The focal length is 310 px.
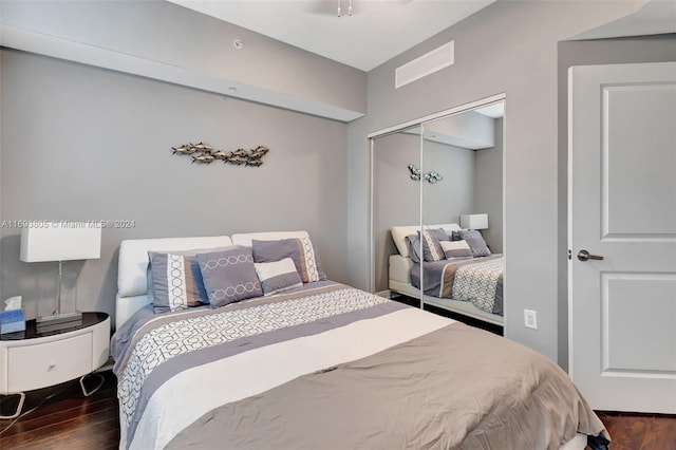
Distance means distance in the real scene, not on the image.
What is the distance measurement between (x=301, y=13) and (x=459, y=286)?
2.55 meters

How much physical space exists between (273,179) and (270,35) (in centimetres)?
127

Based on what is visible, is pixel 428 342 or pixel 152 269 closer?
pixel 428 342

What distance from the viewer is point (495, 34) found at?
2254 mm

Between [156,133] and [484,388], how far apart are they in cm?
279

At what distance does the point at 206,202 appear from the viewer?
9.04ft

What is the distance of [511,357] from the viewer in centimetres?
130

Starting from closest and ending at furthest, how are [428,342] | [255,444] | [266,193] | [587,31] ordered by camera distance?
[255,444]
[428,342]
[587,31]
[266,193]

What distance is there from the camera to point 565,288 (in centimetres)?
197

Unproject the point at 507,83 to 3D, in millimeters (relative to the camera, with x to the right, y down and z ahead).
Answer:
(1208, -1005, 2195)

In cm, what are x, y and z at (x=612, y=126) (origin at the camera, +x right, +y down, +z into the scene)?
(168, -61, 189)

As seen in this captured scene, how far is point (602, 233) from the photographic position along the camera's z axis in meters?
1.90

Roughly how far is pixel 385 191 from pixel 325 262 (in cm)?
105

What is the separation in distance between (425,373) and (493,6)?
8.37 feet

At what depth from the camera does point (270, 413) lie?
0.94 meters

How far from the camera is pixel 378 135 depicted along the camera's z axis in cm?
333

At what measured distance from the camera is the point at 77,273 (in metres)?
2.23

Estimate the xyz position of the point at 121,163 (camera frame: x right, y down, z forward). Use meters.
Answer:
(-1.67, -0.48, 2.38)

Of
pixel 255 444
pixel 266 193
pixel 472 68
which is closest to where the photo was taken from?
pixel 255 444

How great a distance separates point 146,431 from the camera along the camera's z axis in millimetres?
1060

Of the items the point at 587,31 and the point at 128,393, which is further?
the point at 587,31

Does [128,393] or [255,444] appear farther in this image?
[128,393]

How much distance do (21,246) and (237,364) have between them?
5.78 feet
